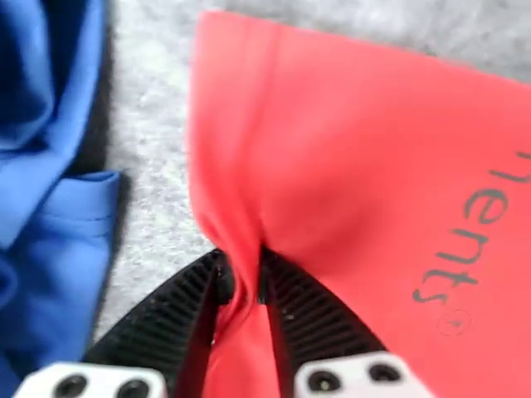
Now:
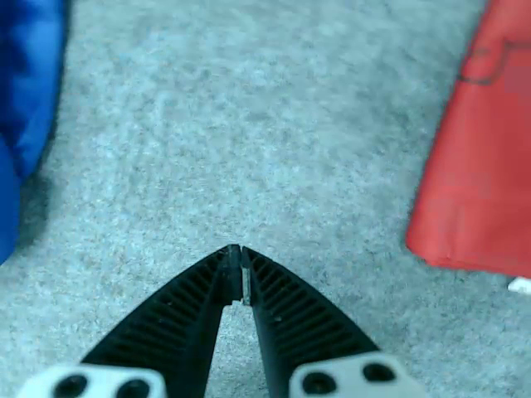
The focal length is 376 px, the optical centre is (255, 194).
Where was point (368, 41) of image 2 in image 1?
out of view
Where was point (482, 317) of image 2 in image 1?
out of view
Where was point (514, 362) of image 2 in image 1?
out of view
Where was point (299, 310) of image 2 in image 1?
on the gripper
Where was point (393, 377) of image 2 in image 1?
on the gripper
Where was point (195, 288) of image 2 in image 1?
on the gripper
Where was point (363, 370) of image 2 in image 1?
on the gripper
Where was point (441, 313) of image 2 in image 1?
out of view
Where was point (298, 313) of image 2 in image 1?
on the gripper
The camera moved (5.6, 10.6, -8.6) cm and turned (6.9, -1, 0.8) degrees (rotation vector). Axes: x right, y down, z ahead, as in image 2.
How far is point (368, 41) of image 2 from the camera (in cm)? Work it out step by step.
In image 1: out of view, so can't triangulate
Estimated depth ≈ 18.2 cm
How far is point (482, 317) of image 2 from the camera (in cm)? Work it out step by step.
In image 1: out of view, so can't triangulate
Estimated depth ≈ 24.6 cm
